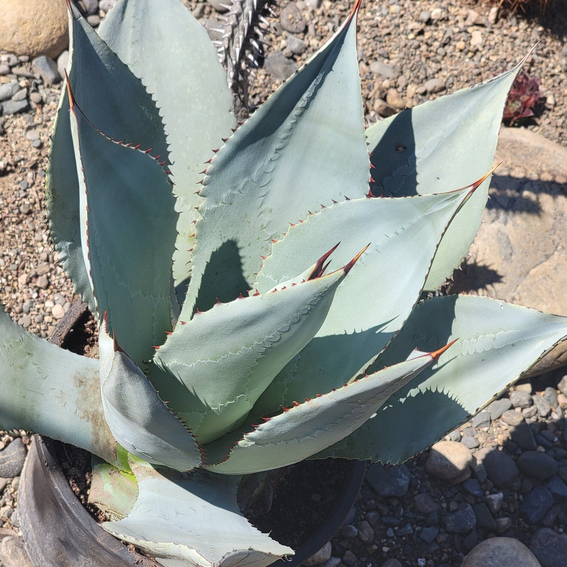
Q1. depth of the brown rock at (x=449, y=461)
A1. 947 millimetres.

Q2. Distance from the brown rock at (x=449, y=461) to the blue-gray agave leaf at (x=126, y=234)?
A2. 504 millimetres.

Q3. Which sits closer to the camera, point (x=525, y=276) or the blue-gray agave leaf at (x=126, y=234), in this frame?
A3. The blue-gray agave leaf at (x=126, y=234).

Q4. How far back from the lens is point (x=80, y=140)?
A4. 536 millimetres.

Q5. What's the range from the camera to point (x=458, y=143)?
A5. 673 millimetres.

